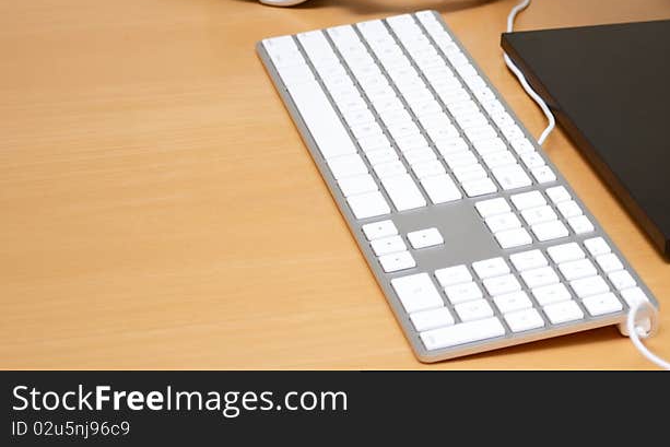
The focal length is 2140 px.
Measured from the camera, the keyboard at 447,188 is 113 centimeters away.
